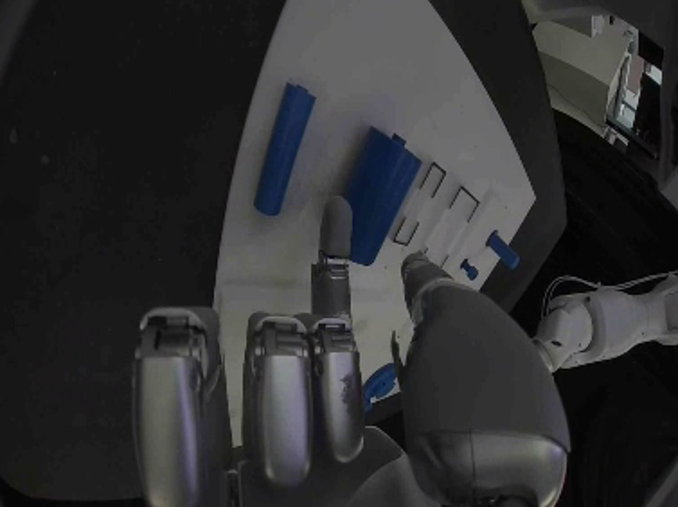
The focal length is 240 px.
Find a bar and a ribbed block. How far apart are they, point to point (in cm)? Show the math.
Bar: at (281, 150), depth ≈ 9.8 cm
Ribbed block: at (385, 184), depth ≈ 12.1 cm
Gap across the image ≈ 4.9 cm
Depth gap = 12.1 - 9.8 = 2.3 cm
Straight-line distance = sqrt(gap across the image^2 + depth gap^2) = sqrt(4.9^2 + 2.3^2) = 5.4 cm
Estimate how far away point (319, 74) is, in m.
0.098
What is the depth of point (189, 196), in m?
0.098
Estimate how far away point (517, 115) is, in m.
0.194
